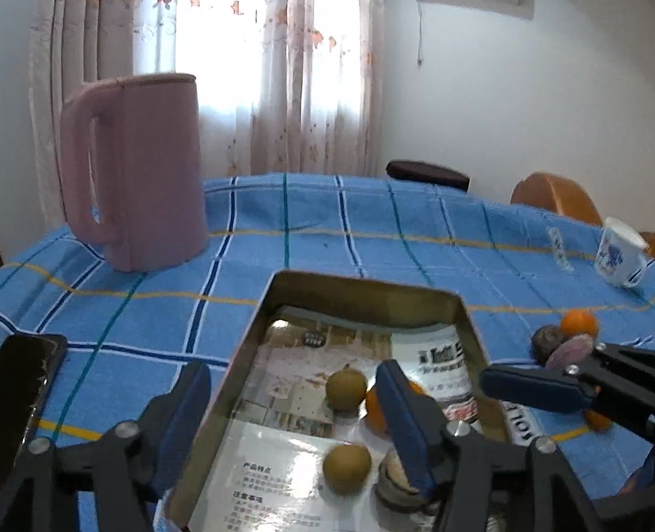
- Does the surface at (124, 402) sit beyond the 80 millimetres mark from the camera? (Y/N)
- Y
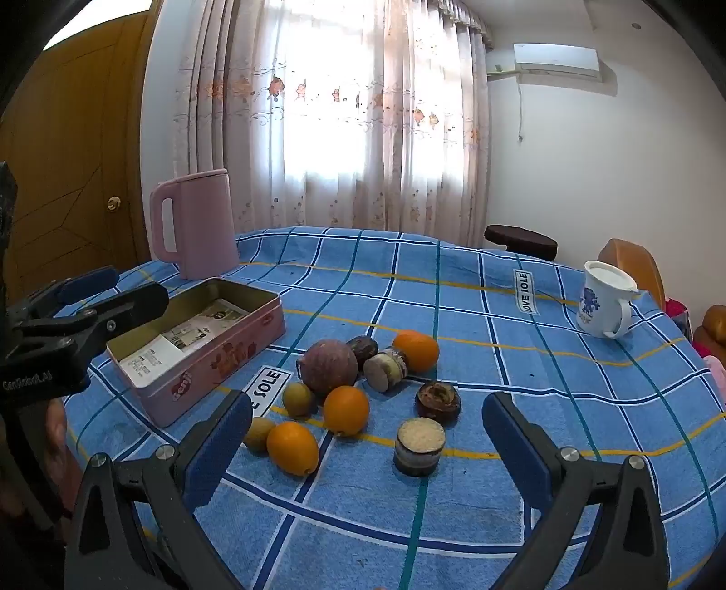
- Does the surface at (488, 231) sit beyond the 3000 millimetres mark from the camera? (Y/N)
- N
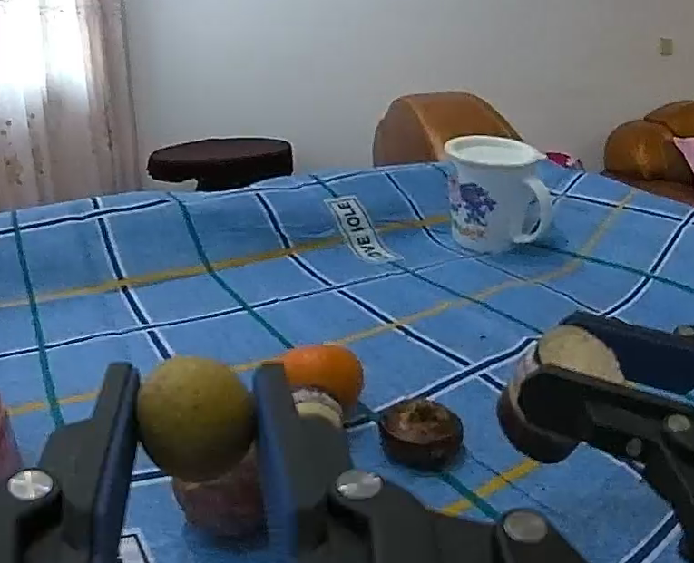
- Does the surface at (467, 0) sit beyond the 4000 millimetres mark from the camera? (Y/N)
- N
